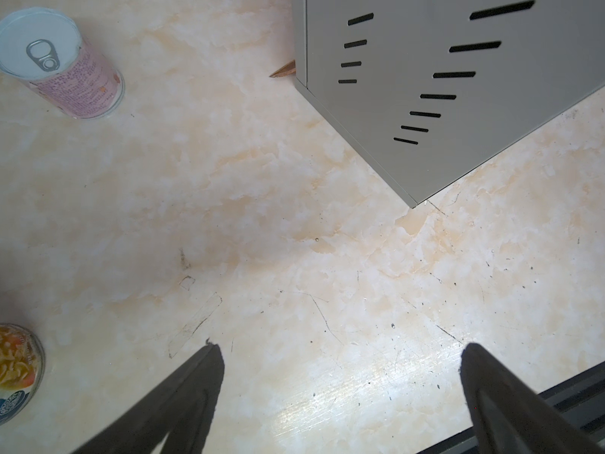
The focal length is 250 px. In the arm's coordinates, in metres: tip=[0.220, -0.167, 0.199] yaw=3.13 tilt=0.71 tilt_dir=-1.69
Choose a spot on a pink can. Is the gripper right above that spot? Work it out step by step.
Pink can: pixel (41, 51)
Spot straight below the gripper: (320, 310)
Offset right in the image: about -0.267 m
Offset up in the image: about 0.225 m
Image right, in the arm's axes = (cos(yaw), sin(yaw)) = (cos(3.13), sin(3.13)) = (-1.000, 0.012)
Image up, in the arm's axes = (-sin(yaw), cos(yaw)) = (-0.012, -1.000)
Move = offset right * image right + offset up * image up = -0.267 * (-1.000, 0.012) + 0.225 * (-0.012, -1.000) = (0.264, -0.228) m
New position = tip + move = (0.220, -0.167) + (0.264, -0.228) = (0.484, -0.395) m
Distance to move = sqrt(0.264^2 + (-0.228)^2) = 0.349 m
Lined up (within 0.02 m)? 0.349 >= 0.02, so no
